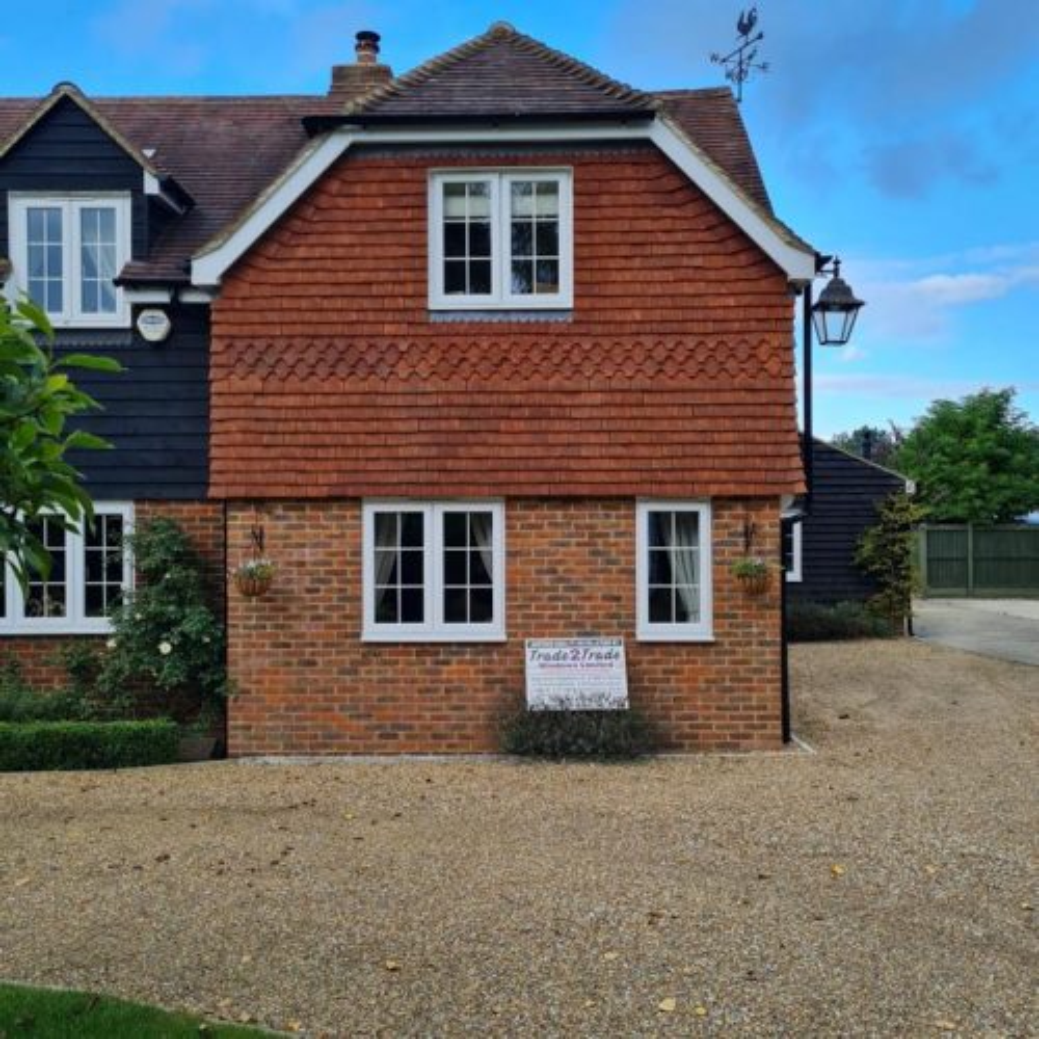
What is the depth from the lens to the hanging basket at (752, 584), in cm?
1014.8
